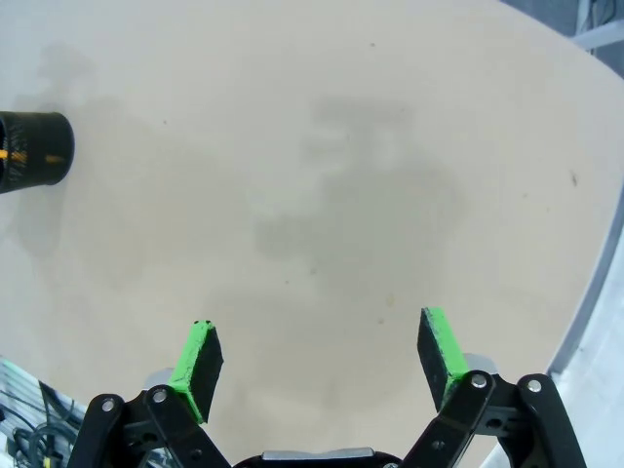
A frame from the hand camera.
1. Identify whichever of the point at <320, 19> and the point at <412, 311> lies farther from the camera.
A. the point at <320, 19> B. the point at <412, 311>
B.
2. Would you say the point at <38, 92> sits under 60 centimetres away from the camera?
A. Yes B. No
A.
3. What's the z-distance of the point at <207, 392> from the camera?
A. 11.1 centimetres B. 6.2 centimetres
A.
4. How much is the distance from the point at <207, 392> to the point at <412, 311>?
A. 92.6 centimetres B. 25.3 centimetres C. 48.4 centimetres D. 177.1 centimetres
B.
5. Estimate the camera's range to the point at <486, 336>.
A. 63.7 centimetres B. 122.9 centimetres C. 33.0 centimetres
C.
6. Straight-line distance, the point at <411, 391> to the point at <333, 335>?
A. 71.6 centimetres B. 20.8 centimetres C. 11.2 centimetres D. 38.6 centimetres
C.
